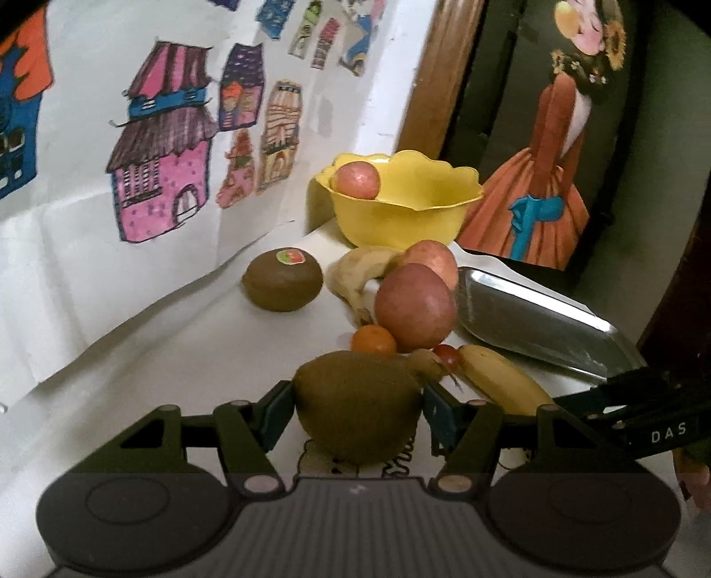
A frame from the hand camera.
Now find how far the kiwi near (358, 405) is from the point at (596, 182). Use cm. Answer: 124.7
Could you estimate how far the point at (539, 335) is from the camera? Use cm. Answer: 35.4
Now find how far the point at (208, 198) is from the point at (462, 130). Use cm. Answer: 69.8
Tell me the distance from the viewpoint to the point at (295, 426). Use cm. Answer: 17.6
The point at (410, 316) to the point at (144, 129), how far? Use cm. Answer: 20.6
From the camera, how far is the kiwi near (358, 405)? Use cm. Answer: 13.3
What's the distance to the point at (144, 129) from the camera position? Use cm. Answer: 12.1
